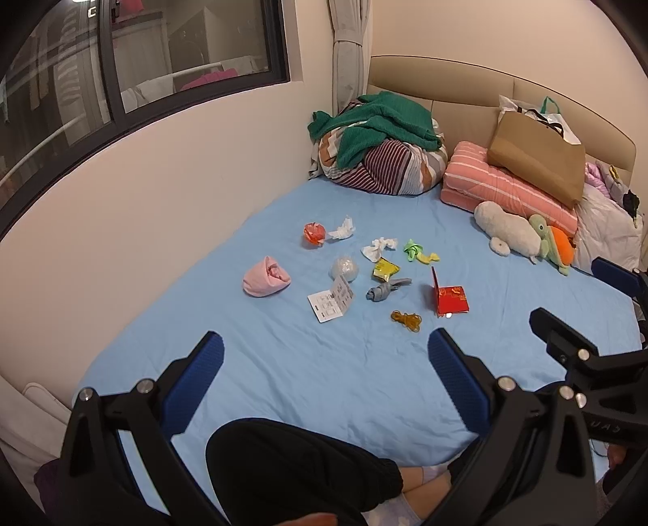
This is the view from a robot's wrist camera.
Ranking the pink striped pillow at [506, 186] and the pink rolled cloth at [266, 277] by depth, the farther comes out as the pink striped pillow.
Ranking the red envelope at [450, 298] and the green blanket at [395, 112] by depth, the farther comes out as the green blanket.
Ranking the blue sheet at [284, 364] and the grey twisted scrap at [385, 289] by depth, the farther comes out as the grey twisted scrap.
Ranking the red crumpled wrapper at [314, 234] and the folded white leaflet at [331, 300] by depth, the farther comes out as the red crumpled wrapper.
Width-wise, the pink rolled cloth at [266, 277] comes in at 117 millimeters.
